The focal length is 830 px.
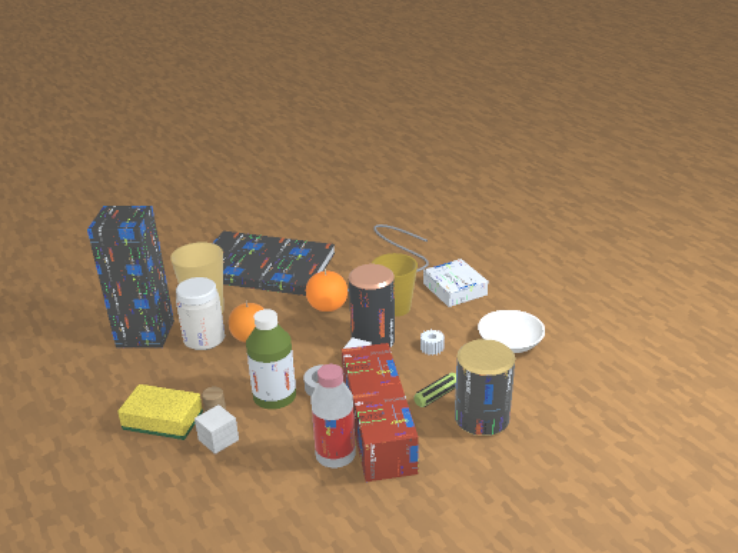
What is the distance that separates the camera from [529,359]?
4.001 ft

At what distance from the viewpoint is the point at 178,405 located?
110.1cm

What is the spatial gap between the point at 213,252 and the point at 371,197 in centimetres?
45.5

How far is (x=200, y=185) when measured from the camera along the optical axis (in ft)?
5.759

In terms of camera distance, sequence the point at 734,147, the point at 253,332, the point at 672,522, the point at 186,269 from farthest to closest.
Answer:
the point at 734,147 > the point at 186,269 > the point at 253,332 > the point at 672,522

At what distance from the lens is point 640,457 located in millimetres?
1039

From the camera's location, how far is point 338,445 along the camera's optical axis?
1021 millimetres

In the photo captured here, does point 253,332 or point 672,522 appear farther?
point 253,332

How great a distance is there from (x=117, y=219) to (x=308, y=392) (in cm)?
36.2

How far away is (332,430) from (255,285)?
1.487 ft

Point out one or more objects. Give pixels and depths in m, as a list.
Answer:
- box [379,413]: 1.030 m
- gear [432,342]: 1.226 m
- jar [199,313]: 1.219 m
- bowl [512,329]: 1.276 m

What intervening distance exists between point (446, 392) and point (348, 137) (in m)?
0.953

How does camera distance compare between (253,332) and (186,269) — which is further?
(186,269)

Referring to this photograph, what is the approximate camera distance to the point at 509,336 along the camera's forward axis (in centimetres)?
126.3

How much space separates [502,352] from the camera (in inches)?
41.53

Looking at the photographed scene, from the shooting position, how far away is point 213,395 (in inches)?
44.20

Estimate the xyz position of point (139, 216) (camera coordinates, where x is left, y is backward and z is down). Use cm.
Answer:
(32.5, -119.2, -8.5)

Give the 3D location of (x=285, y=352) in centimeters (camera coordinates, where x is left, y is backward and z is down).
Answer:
(11.1, -110.3, 10.1)
